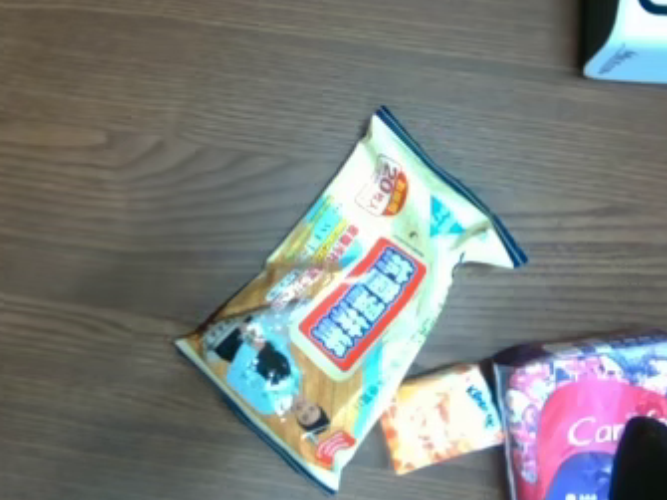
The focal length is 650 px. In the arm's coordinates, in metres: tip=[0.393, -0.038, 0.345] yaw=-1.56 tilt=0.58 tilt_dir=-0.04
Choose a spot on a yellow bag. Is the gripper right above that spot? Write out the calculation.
Yellow bag: pixel (305, 349)
Where the gripper would land: (242, 338)
Offset right in the picture: about 0.040 m
Offset up in the picture: about -0.006 m
Picture right, in the arm's axes = (cos(yaw), sin(yaw)) = (cos(-1.56), sin(-1.56)) = (0.011, -1.000)
Picture up, in the arm's axes = (-sin(yaw), cos(yaw)) = (1.000, 0.011)
Move = offset right * picture right + offset up * picture up = 0.040 * (0.011, -1.000) + (-0.006) * (1.000, 0.011) = (-0.006, -0.040) m
Target = tip + move = (0.393, -0.038) + (-0.006, -0.040) = (0.387, -0.078) m
Distance to move = sqrt((-0.006)^2 + (-0.040)^2) = 0.040 m
Lined up (within 0.02 m)? 0.040 >= 0.02, so no
